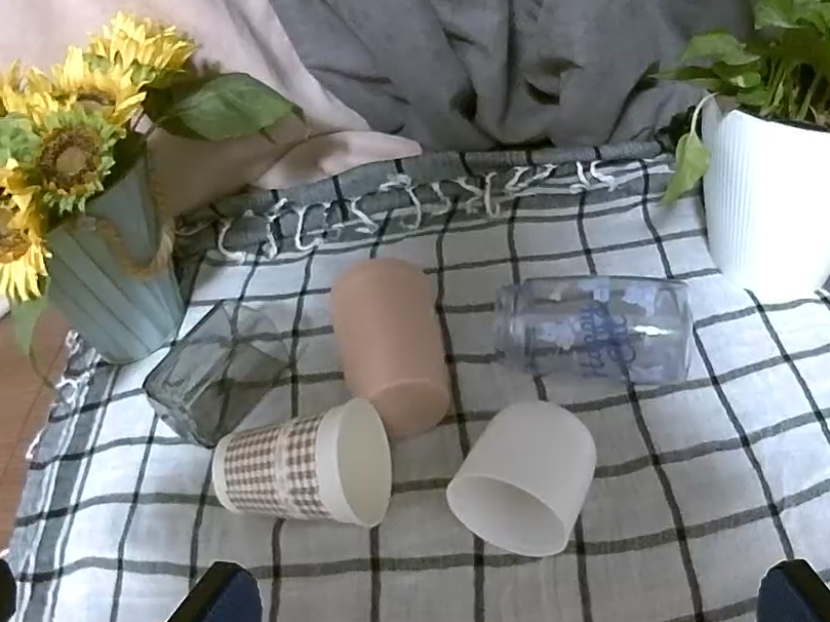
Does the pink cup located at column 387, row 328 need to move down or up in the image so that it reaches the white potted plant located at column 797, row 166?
Up.
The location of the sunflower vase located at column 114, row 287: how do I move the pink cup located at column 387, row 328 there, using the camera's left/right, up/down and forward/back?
Left by 234 mm; up by 42 mm; forward by 36 mm.
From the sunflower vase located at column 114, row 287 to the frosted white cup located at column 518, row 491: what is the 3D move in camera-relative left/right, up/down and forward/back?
Right by 313 mm; down by 128 mm; back by 123 mm.
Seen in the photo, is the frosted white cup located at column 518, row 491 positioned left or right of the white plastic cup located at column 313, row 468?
Right.
